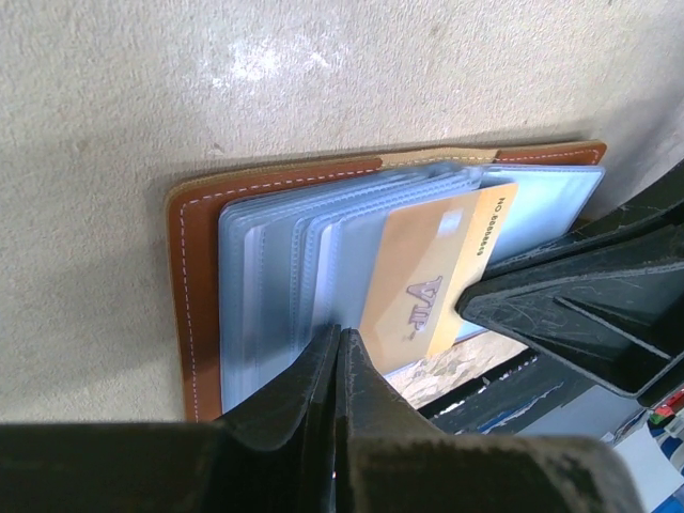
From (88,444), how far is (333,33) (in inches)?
3.73

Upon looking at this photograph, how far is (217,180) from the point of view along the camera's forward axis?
4.21 inches

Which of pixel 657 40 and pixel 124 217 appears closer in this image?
pixel 124 217

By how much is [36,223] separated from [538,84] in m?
0.143

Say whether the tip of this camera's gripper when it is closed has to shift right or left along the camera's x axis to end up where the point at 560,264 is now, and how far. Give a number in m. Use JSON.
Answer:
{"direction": "right", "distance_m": 0.082}

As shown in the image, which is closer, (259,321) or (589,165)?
(259,321)

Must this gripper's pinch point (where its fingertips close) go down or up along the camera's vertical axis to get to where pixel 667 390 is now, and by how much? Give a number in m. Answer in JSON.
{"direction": "down", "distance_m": 0.025}

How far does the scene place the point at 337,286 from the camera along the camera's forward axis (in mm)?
136

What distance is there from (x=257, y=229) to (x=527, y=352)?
0.800ft

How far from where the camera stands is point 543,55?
13.8 centimetres

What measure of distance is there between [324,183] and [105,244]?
0.054m

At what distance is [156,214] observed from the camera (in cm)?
10.7

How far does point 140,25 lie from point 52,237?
0.048 m

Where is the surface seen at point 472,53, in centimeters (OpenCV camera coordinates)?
(3.6, -5.5, 12.4)

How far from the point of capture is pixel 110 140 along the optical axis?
0.093m

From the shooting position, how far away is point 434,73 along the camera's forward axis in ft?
0.399

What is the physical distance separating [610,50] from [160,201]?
0.152 meters

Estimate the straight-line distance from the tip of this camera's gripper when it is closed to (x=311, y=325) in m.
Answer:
0.012

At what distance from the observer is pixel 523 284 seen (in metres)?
0.166

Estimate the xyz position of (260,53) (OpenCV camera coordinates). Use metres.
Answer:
(-0.017, -0.042, 0.097)

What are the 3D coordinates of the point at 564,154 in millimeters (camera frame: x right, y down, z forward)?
(81, -37, 163)

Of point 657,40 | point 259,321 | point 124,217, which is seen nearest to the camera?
point 124,217

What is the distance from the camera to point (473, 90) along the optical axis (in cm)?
13.3

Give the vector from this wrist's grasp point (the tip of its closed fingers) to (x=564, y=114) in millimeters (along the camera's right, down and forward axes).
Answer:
(81, -76, 13)

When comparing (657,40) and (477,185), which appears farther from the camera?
(657,40)

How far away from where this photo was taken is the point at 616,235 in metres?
0.168

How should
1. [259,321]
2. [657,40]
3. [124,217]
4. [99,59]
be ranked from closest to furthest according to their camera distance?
[99,59], [124,217], [259,321], [657,40]
